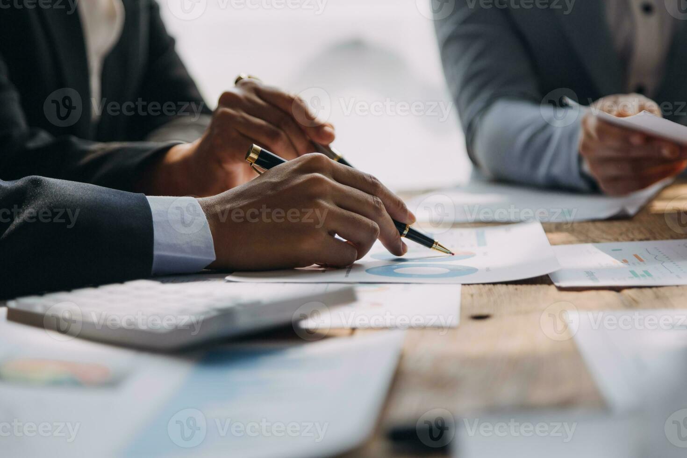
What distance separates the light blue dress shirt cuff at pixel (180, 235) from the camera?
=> That's 54.3cm.
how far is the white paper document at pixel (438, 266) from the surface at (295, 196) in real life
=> It's about 10.7cm.
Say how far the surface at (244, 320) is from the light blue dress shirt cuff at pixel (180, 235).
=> Roughly 12.4cm.
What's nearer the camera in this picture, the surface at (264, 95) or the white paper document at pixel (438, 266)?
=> The white paper document at pixel (438, 266), by the look of it.
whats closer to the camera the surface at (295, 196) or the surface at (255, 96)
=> The surface at (295, 196).
